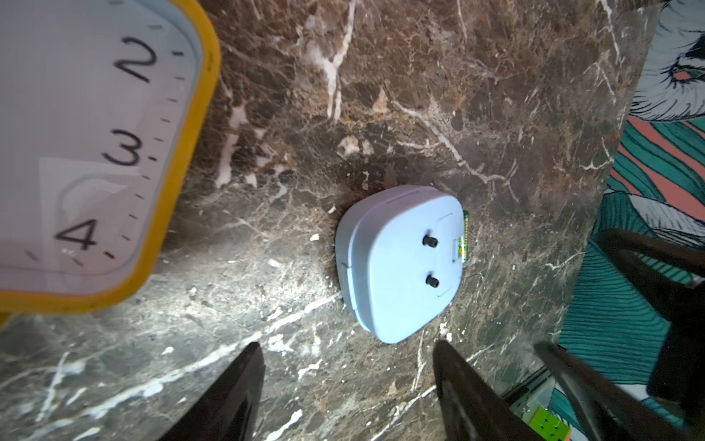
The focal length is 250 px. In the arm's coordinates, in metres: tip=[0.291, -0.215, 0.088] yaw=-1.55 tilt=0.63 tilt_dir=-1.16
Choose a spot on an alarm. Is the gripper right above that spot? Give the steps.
Alarm: at (111, 69)
Spot straight below the gripper: (280, 276)
Error right in the image ~ -0.058 m
Error up in the image ~ 0.094 m
Image right, in the arm's axes = (cos(yaw), sin(yaw)) = (cos(-1.55), sin(-1.55)) = (0.021, -1.000)
Image up, in the arm's axes = (-sin(yaw), cos(yaw)) = (1.000, 0.021)
Move = error right * image right + error up * image up = -0.058 * (0.021, -1.000) + 0.094 * (1.000, 0.021) = (0.093, 0.060) m
Goal = tip + move = (0.291, -0.215) + (0.093, 0.060) = (0.384, -0.155) m
Length of the move = sqrt(0.093**2 + 0.060**2) = 0.111 m
Lined up (within 0.02 m)? 0.111 >= 0.02, so no
